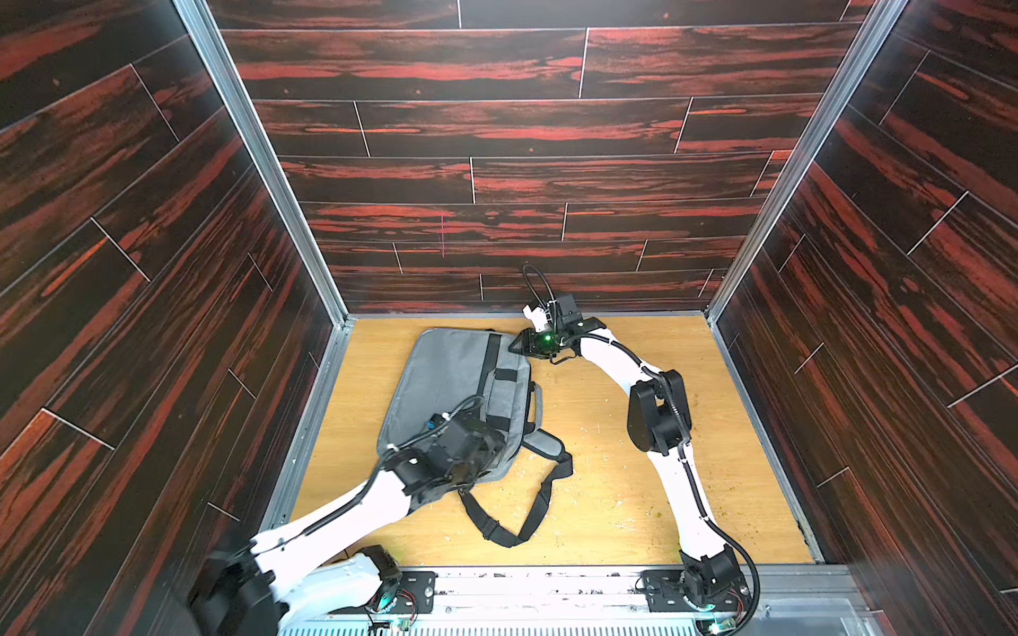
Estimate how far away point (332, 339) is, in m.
1.232
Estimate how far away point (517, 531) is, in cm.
82.6
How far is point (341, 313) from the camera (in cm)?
123.1
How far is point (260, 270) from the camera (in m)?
0.867
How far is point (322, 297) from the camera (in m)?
1.158
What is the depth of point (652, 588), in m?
0.749
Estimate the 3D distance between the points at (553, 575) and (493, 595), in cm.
12.4
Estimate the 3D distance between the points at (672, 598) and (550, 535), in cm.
25.2
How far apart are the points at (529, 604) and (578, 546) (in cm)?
15.1
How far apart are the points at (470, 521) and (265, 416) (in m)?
0.531
